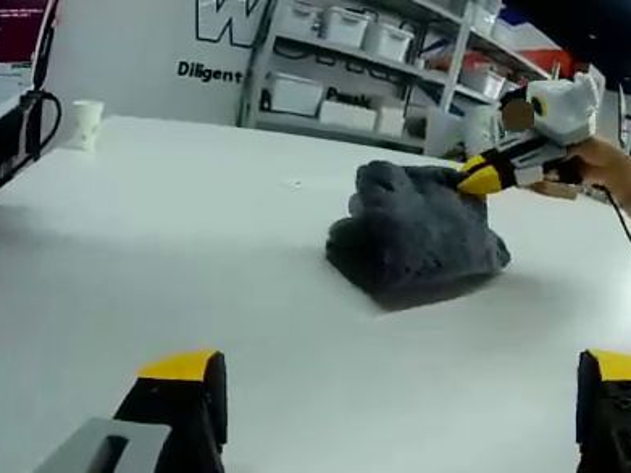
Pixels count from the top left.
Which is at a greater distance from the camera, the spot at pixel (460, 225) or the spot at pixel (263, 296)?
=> spot at pixel (460, 225)
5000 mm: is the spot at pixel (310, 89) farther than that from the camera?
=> no
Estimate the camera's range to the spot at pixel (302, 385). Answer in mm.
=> 193
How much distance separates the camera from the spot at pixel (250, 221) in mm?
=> 407
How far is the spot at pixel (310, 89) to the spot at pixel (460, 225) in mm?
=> 2284
